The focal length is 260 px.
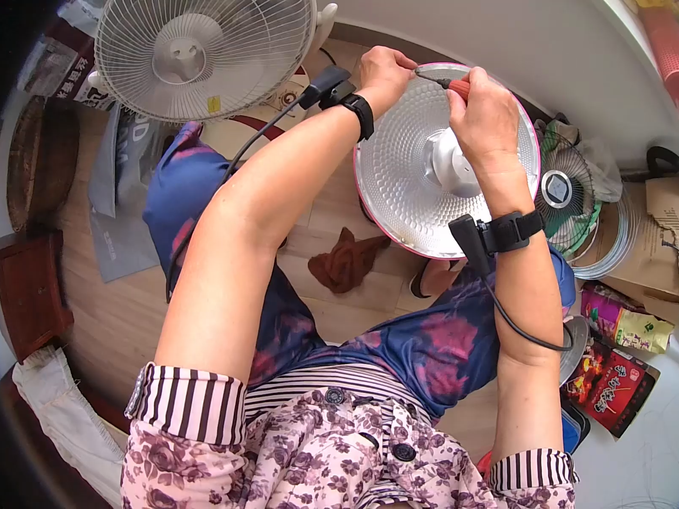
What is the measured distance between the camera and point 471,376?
12.26 inches

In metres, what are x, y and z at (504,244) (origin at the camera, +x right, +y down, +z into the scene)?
(0.164, -0.010, 0.225)

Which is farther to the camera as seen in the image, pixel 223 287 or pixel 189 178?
pixel 189 178

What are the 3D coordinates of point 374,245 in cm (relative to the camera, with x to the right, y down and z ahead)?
(9.5, -2.5, 71.3)

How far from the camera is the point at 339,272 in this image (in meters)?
0.683

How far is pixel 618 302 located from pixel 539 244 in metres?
1.006

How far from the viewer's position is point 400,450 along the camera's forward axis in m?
0.203

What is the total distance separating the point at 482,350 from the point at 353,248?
0.424 meters

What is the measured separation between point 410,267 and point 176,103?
74.9 cm

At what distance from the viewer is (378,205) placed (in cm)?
42.4

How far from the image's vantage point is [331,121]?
0.780 feet

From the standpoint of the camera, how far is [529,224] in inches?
8.09

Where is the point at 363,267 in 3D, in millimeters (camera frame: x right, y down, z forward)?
(64, 34, 694)

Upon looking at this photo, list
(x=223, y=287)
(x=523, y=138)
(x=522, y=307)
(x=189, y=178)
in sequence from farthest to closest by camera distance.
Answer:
(x=523, y=138) → (x=522, y=307) → (x=189, y=178) → (x=223, y=287)

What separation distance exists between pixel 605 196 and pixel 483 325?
0.620m

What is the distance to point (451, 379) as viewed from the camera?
13.17 inches

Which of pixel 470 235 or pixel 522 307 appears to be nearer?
pixel 522 307

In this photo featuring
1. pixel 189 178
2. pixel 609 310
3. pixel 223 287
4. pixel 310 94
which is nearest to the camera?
pixel 223 287

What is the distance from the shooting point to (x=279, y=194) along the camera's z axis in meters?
0.199

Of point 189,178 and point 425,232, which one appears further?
point 425,232

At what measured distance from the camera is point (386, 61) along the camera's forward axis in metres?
0.274

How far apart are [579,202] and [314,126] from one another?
765mm

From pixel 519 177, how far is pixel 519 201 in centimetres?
2.6
